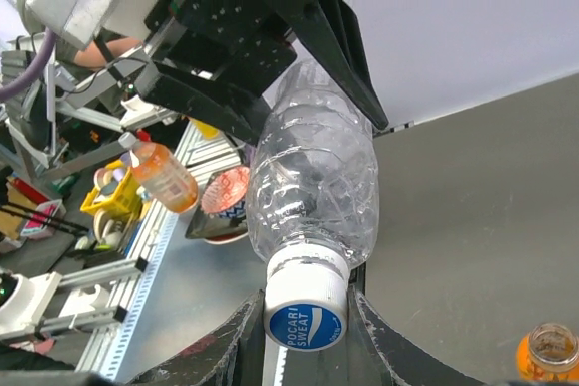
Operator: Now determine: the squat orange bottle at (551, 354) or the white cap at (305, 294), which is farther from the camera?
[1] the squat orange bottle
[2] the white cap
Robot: [1] the squat orange bottle
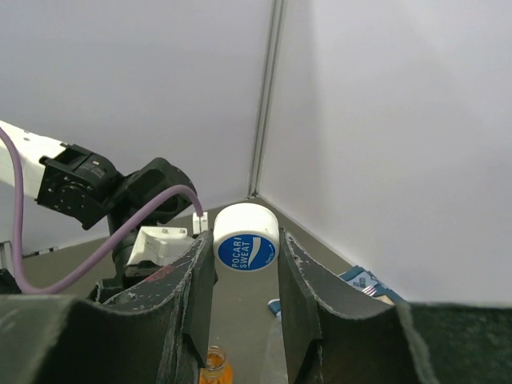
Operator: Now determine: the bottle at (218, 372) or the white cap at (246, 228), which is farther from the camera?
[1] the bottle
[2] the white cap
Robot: [1] the bottle
